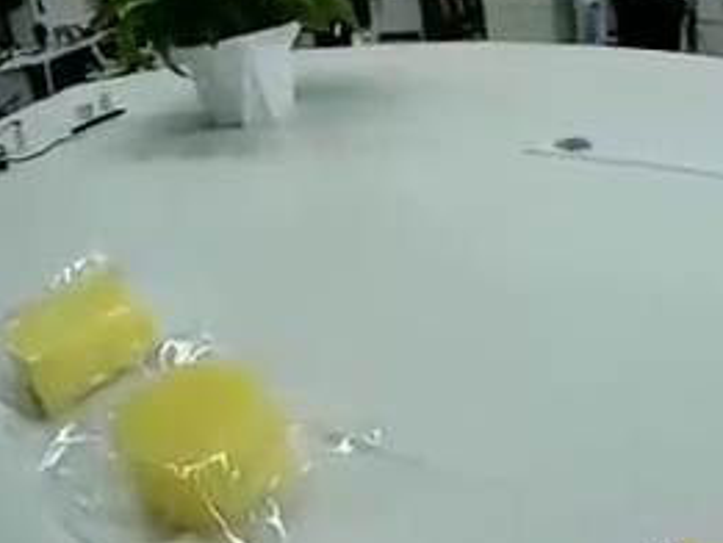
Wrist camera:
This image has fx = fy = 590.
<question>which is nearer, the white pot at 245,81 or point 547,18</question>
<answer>the white pot at 245,81</answer>
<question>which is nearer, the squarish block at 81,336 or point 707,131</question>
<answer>the squarish block at 81,336</answer>
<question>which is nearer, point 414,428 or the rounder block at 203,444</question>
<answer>the rounder block at 203,444</answer>
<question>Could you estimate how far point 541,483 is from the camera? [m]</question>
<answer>about 0.234 metres</answer>
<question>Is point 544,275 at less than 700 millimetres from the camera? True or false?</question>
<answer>true</answer>
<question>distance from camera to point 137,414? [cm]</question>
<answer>about 24.8 centimetres</answer>
